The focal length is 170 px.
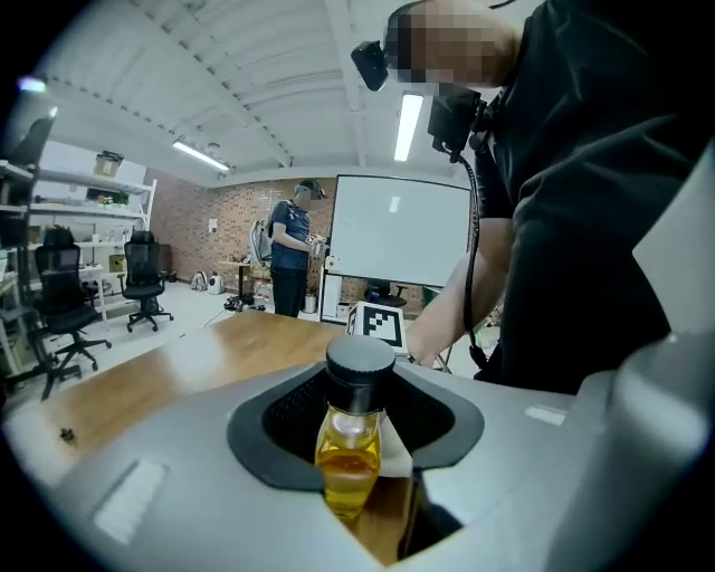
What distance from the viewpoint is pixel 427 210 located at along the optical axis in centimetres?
126.4

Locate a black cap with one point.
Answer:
[360, 362]

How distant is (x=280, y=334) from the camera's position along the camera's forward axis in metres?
0.474

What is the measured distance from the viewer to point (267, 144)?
209.8 centimetres

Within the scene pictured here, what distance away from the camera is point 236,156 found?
8.500 ft

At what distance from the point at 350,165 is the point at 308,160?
870 millimetres

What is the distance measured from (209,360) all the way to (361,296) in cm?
276.3

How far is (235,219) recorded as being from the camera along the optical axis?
10.255ft

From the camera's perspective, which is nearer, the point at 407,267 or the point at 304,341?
the point at 304,341

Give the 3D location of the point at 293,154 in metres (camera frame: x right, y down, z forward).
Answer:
(-1.244, -2.495, 2.710)

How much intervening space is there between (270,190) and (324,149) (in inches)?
54.17

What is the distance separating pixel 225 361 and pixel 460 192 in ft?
5.743

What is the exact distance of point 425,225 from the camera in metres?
1.282

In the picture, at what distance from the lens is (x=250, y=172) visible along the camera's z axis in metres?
2.983

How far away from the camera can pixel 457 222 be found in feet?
4.063

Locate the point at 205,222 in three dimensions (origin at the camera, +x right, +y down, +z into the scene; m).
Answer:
(-3.734, -1.464, 3.177)

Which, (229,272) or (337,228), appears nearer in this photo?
(337,228)
